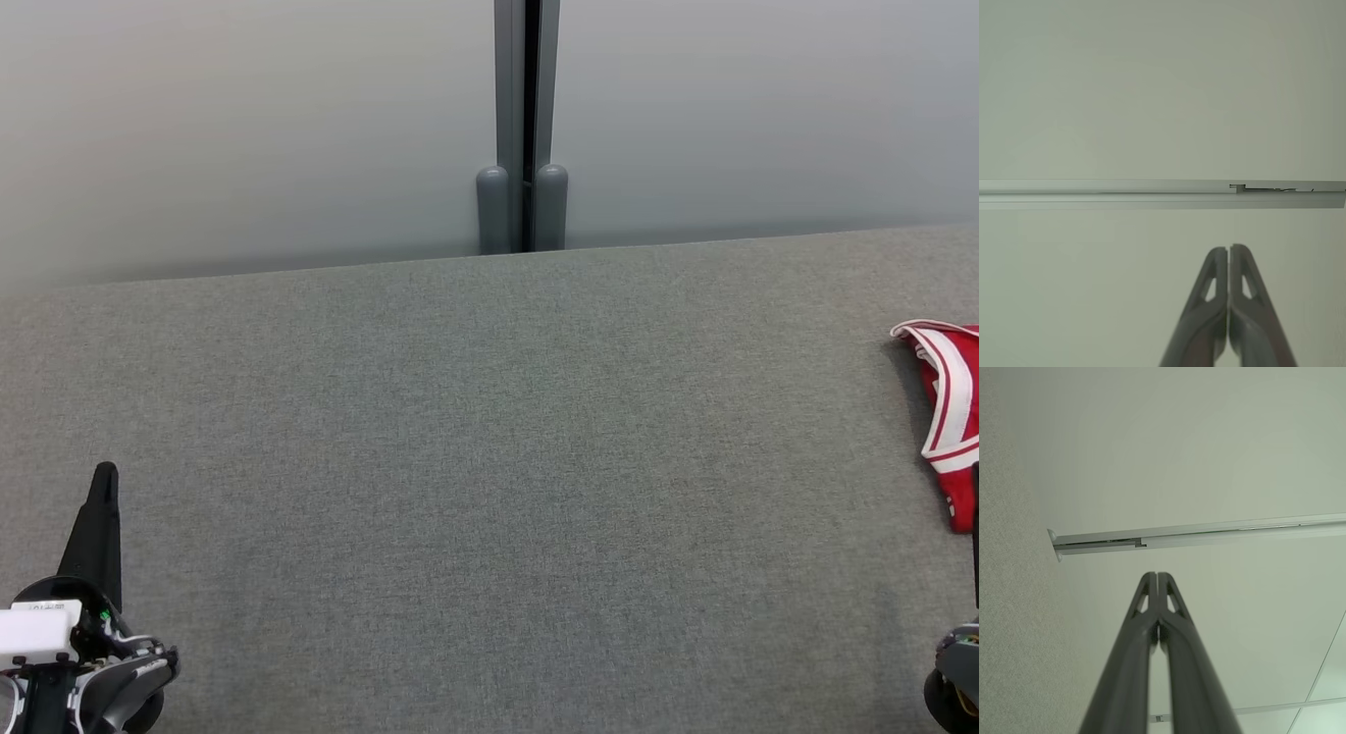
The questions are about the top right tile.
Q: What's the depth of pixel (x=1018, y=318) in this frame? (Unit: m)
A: About 0.982 m.
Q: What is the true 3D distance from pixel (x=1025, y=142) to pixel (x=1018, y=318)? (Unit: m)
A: About 0.510 m.
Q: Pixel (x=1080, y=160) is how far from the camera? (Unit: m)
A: About 0.799 m.
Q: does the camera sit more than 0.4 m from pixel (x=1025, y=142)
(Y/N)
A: Y.
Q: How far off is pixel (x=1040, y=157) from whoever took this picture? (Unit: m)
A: About 0.814 m.
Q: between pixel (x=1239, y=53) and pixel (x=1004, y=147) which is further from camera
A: Pixel (x=1004, y=147).
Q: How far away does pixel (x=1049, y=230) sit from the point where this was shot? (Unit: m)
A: About 0.872 m.
